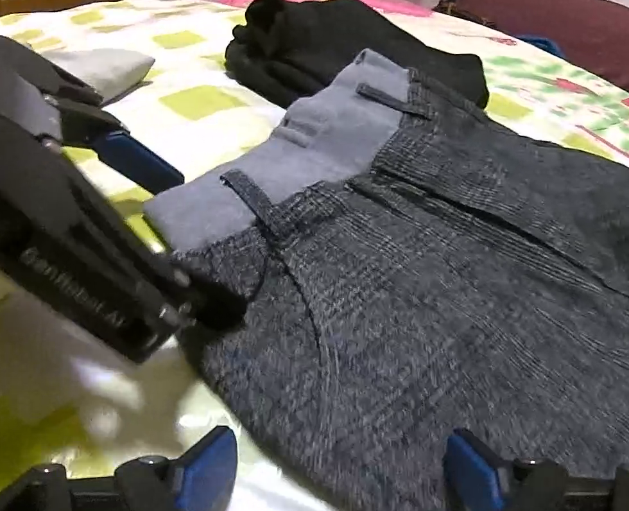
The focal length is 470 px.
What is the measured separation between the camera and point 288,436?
5.49 inches

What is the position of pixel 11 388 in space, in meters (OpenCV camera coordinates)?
(-0.112, 0.044, 0.146)

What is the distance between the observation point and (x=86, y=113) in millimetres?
199

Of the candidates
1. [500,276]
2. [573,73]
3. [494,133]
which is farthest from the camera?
[573,73]

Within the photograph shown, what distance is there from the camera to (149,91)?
38.5cm

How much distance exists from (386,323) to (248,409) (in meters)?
0.057

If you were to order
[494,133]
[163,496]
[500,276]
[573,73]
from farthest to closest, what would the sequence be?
[573,73]
[494,133]
[500,276]
[163,496]

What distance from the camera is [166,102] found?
36.4 centimetres

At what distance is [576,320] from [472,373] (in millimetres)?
65

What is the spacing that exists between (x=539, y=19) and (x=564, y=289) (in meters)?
2.198

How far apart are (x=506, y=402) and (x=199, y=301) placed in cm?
11.1

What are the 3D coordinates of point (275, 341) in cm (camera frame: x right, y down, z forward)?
(-1.4, 3.0, 16.5)

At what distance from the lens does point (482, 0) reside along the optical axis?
2.024m

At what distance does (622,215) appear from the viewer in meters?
0.266

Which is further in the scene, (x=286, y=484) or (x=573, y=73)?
(x=573, y=73)

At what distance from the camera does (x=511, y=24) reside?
194.2cm

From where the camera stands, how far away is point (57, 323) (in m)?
0.174

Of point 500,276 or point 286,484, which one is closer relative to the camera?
point 286,484

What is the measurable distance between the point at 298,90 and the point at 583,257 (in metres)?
0.270

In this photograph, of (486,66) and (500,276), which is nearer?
(500,276)

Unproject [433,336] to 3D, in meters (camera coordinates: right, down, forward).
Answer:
(0.043, 0.029, 0.167)

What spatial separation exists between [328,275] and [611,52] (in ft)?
7.099

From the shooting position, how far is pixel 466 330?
0.172m
